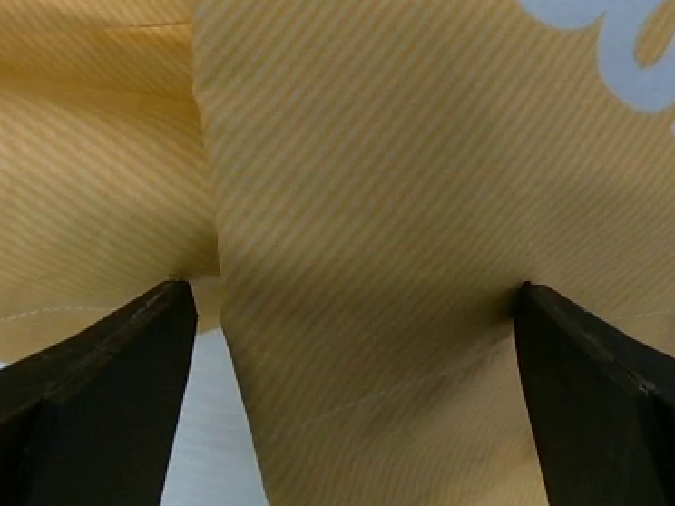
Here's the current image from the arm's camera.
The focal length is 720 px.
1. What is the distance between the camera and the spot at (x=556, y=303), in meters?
0.128
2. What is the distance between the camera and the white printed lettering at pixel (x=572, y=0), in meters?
0.123
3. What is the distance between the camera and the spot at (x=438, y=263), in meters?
0.129
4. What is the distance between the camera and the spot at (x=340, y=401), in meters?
0.134
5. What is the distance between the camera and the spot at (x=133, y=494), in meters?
0.117
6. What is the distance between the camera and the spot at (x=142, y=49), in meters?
0.165
